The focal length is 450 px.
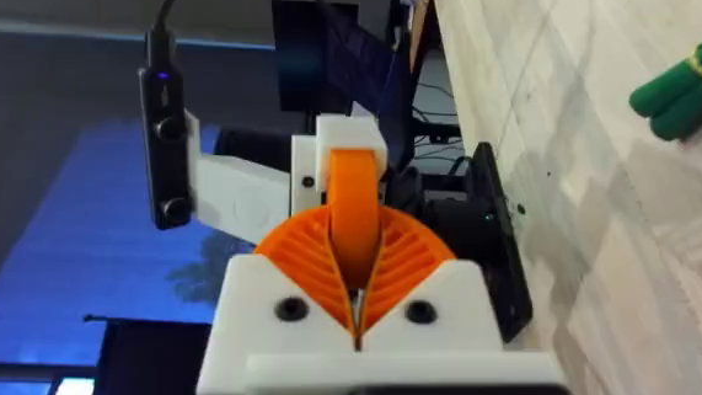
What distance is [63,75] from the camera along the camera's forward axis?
3004 millimetres

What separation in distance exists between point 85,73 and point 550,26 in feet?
11.132

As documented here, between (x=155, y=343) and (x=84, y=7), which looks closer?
(x=155, y=343)

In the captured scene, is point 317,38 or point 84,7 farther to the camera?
point 84,7

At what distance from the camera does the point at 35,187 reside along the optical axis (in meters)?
2.559

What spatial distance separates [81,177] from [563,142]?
287.2 centimetres

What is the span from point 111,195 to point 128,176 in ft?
0.480

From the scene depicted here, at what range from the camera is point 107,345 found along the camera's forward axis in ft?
5.008

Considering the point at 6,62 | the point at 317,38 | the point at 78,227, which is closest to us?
the point at 317,38

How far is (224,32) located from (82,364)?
2.340 m

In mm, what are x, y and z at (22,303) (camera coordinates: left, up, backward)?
(1644, -530, -2238)

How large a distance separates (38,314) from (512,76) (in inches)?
100.96

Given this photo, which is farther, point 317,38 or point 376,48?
point 317,38

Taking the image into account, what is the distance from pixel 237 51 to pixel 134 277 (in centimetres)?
179.1

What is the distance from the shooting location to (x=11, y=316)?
2.204 m

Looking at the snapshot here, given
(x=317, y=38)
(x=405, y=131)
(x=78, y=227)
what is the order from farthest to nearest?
(x=78, y=227)
(x=317, y=38)
(x=405, y=131)

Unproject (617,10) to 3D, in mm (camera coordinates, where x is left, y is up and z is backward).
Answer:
(-167, 117, -280)

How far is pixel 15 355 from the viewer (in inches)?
83.62

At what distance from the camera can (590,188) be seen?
0.299 metres

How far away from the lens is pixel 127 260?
2400 mm

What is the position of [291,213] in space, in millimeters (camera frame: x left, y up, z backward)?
(39, -11, -300)

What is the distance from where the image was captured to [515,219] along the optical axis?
1.353 ft

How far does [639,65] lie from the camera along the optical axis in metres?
0.259
